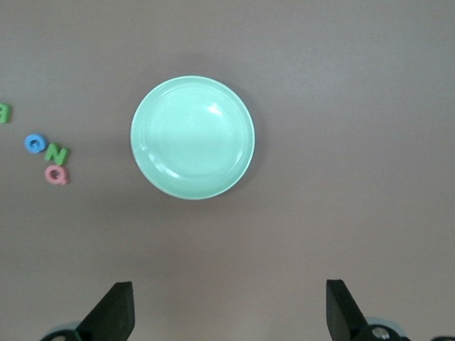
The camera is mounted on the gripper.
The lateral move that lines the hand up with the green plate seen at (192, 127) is 3.3 inches to the left.
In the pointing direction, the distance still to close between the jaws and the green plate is 15.5 inches.
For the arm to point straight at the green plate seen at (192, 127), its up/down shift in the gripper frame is 3.2 inches up.
